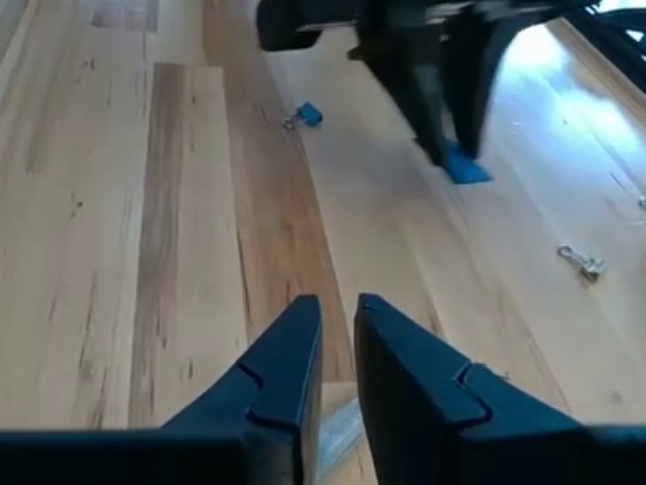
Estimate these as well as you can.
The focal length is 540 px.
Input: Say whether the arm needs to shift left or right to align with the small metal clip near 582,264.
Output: The small metal clip near 582,264? right.
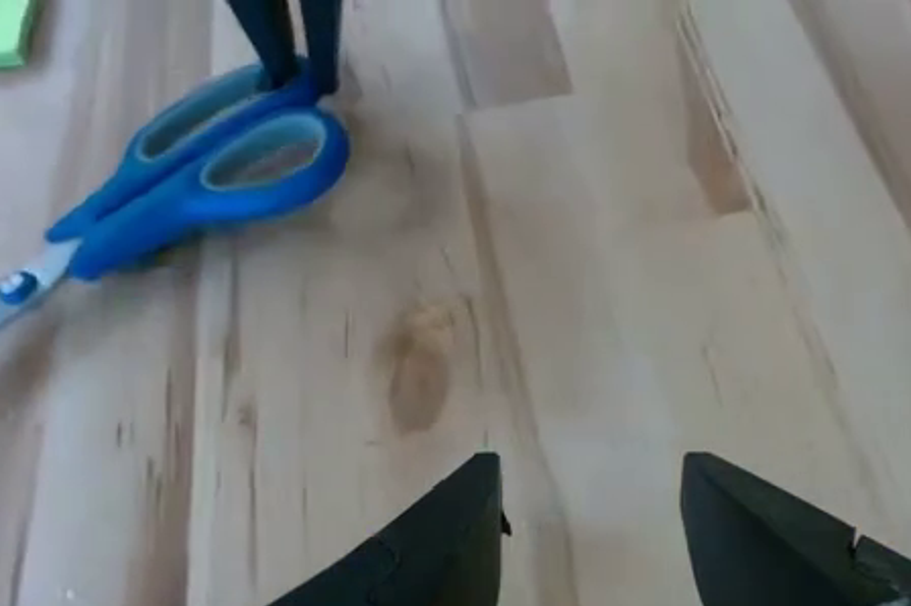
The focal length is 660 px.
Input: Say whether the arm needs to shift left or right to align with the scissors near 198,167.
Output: The scissors near 198,167? left.
